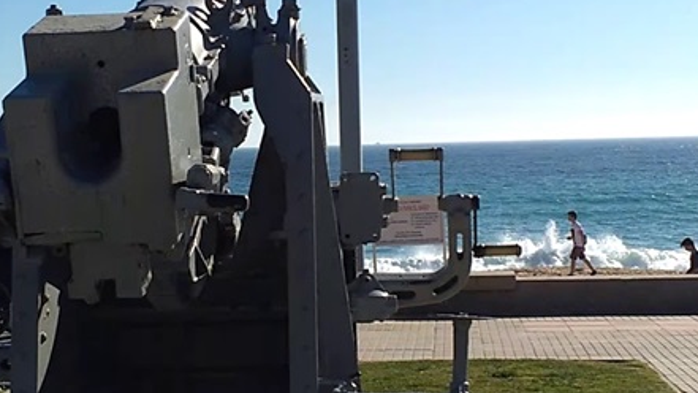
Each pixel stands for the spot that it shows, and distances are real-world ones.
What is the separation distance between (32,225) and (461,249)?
2.62 meters

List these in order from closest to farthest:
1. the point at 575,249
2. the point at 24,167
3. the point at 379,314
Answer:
the point at 24,167 < the point at 379,314 < the point at 575,249

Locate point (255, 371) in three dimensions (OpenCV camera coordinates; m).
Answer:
(-0.38, 0.71, 4.96)

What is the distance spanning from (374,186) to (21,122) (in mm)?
1808

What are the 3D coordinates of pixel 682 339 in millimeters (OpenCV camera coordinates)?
(3483, 1494, 12977)

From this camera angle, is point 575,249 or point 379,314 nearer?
point 379,314

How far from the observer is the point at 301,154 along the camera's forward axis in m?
4.14

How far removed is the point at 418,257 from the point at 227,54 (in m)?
39.4

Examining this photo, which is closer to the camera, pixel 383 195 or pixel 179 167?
pixel 179 167

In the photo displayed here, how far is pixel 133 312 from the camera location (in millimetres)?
4791

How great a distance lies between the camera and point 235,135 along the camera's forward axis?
4.35 meters

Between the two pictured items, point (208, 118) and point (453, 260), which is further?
point (453, 260)

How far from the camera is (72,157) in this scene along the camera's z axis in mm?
3504

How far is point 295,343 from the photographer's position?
13.3 feet

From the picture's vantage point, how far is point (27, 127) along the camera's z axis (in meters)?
3.38

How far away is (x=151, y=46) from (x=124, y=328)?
1.65 meters

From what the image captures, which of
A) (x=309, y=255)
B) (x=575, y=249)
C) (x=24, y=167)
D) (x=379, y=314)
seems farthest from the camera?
(x=575, y=249)

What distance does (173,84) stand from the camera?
350cm

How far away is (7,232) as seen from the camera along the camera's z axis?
3.66 meters

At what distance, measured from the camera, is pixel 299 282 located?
4066mm

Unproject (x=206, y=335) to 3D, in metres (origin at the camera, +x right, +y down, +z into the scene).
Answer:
(-0.58, 0.56, 4.92)

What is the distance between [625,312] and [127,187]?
485 inches

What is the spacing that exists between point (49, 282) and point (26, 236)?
1.64 ft
